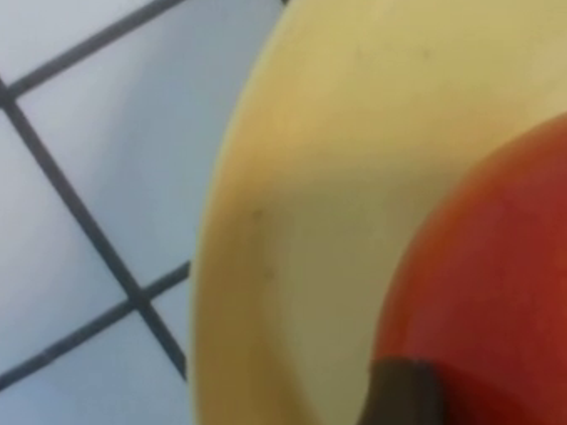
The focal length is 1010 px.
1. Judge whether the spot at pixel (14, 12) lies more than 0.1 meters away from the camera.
Yes
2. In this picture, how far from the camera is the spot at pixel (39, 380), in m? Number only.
0.195
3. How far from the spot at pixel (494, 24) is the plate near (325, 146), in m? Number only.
0.037
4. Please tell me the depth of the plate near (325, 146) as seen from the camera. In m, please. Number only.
0.183
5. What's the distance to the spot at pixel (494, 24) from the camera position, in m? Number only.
0.179
